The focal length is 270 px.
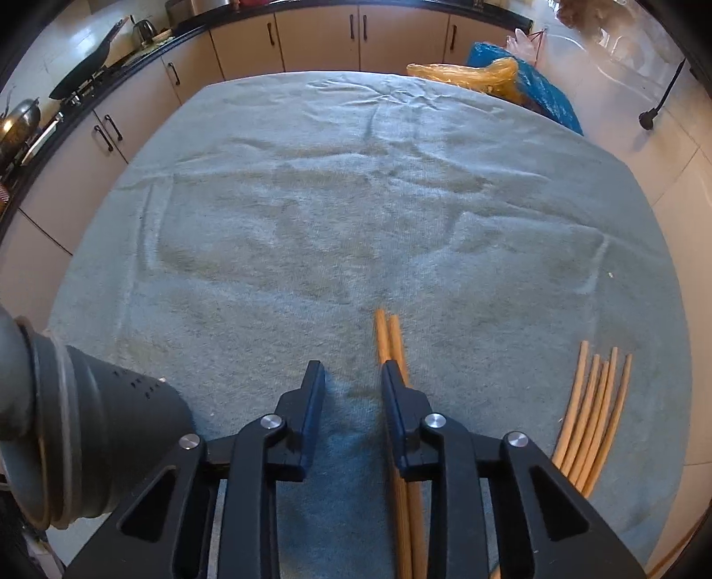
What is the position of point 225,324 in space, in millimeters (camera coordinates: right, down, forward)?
(-74, 15, 145)

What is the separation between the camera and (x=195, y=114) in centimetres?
24.6

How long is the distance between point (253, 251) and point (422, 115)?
21.1cm

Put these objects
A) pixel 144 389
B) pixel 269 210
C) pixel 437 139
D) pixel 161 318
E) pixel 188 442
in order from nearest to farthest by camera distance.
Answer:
1. pixel 188 442
2. pixel 144 389
3. pixel 161 318
4. pixel 269 210
5. pixel 437 139

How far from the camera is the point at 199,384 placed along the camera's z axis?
0.131 meters

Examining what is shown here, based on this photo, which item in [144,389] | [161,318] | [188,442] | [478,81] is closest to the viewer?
[188,442]

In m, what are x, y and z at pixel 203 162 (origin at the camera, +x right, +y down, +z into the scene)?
(-0.139, -0.125, 0.202)

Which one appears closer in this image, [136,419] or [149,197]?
[136,419]

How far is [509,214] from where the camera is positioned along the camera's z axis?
174 millimetres

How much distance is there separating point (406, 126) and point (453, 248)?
0.450 feet

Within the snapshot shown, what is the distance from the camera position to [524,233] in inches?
6.58

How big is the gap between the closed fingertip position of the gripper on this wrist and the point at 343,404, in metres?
0.018

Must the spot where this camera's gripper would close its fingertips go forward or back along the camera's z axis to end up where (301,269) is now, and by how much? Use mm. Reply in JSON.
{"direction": "forward", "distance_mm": 27}

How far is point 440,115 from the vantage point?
223 mm

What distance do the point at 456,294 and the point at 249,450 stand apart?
0.132 metres

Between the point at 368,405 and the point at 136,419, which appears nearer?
the point at 136,419

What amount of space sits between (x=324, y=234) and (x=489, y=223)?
11.4 centimetres

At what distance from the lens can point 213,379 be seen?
0.133 metres

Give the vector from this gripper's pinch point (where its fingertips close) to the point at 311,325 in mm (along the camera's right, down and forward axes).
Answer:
(-22, -20, 14)

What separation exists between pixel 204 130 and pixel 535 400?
0.378 meters

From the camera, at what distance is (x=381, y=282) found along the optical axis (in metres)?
0.154

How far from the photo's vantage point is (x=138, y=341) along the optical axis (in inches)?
5.51

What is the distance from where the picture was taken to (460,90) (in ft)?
0.829

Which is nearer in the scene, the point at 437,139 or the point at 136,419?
the point at 136,419

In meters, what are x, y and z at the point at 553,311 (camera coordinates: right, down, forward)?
(0.132, 0.009, 0.145)

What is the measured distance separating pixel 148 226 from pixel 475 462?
0.257 m

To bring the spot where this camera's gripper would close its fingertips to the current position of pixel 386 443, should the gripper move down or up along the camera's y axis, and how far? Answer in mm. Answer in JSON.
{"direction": "down", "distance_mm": 37}
